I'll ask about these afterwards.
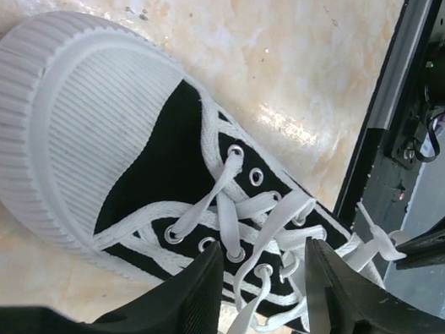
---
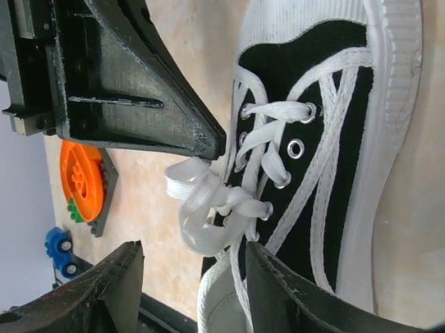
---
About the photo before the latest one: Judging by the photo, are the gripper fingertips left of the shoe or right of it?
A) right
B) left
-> A
